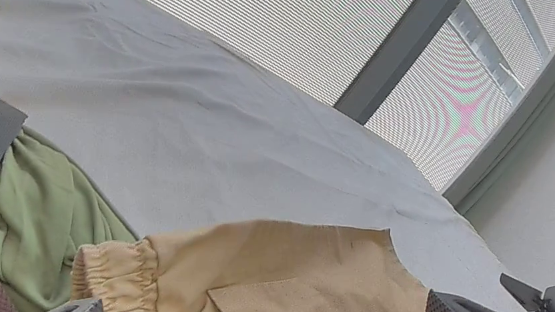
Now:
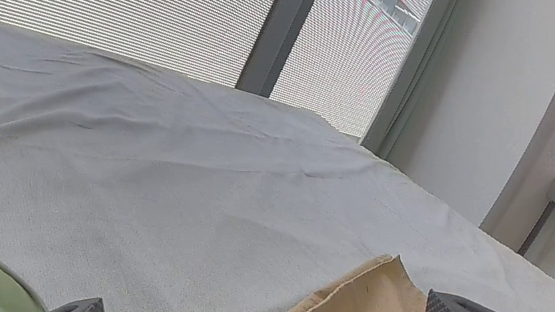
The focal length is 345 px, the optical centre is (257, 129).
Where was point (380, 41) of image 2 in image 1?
[481, 101]
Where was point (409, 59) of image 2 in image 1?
[507, 122]
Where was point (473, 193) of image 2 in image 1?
[540, 276]
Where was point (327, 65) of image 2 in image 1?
[425, 110]
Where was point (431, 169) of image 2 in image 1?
[505, 236]
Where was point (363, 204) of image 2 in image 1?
[445, 256]
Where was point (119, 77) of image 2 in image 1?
[232, 72]
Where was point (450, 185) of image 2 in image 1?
[519, 262]
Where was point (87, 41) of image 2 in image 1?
[202, 32]
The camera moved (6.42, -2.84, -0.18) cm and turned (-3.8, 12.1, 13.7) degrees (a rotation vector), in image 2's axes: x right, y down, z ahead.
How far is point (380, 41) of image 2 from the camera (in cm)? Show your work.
Match in image 1: (481, 101)
Lens distortion: too large to triangulate
Depth by eye ≈ 192.0 cm
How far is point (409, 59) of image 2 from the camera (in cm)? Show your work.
Match in image 1: (507, 122)
Lens distortion: too large to triangulate
Depth by eye ≈ 202.1 cm
